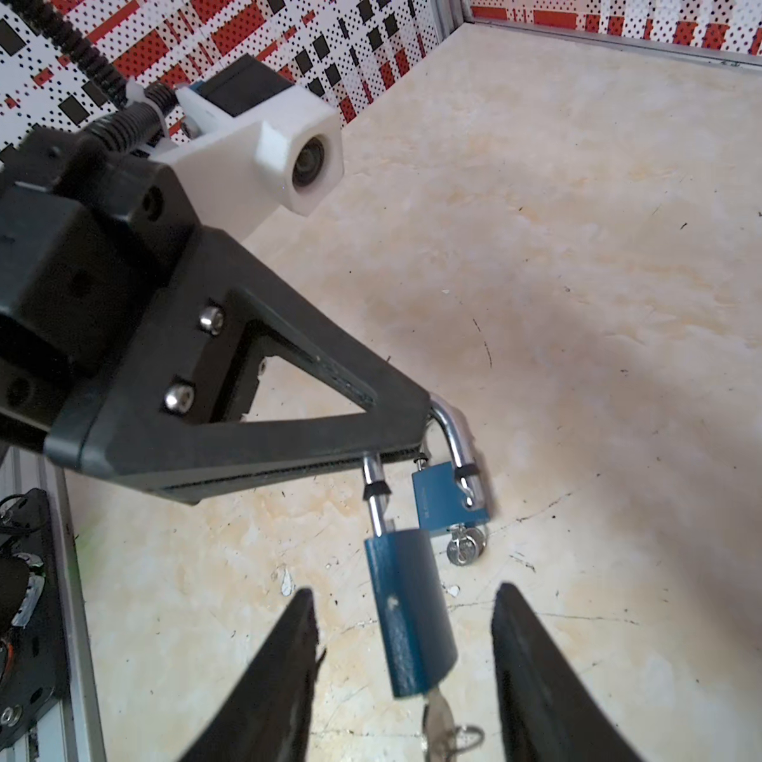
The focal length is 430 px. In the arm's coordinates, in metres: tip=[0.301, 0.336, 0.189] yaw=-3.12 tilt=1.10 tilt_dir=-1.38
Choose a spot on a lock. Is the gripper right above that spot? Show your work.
Lock: at (409, 613)
Going straight down, the gripper lands at: (404, 620)
Offset right in the image ~ 0.001 m
Offset up in the image ~ 0.001 m
Image right, in the arm's axes = (cos(yaw), sin(yaw)) = (cos(-3.12), sin(-3.12)) = (-1.000, -0.022)
Image up, in the arm's axes = (-sin(yaw), cos(yaw)) = (0.022, -1.000)
Move = offset right * image right + offset up * image up = 0.001 * (-1.000, -0.022) + 0.001 * (0.022, -1.000) = (-0.001, -0.001) m
Target = tip + move = (0.301, 0.336) + (-0.001, -0.001) = (0.300, 0.335) m
Length of the move = sqrt((-0.001)**2 + (-0.001)**2) = 0.001 m
Lined up (within 0.02 m)? 0.001 < 0.02, so yes
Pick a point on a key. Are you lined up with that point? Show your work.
Key: at (441, 722)
Going straight down, the gripper lands at: (404, 620)
Offset right in the image ~ 0.007 m
Offset up in the image ~ -0.018 m
Image right, in the arm's axes = (cos(yaw), sin(yaw)) = (cos(-3.12), sin(-3.12)) = (-1.000, -0.022)
Image up, in the arm's axes = (-sin(yaw), cos(yaw)) = (0.022, -1.000)
Move = offset right * image right + offset up * image up = 0.007 * (-1.000, -0.022) + (-0.018) * (0.022, -1.000) = (-0.007, 0.018) m
Target = tip + move = (0.301, 0.336) + (-0.007, 0.018) = (0.294, 0.354) m
Length of the move = sqrt((-0.007)**2 + 0.018**2) = 0.019 m
Lined up (within 0.02 m)? 0.019 < 0.02, so yes
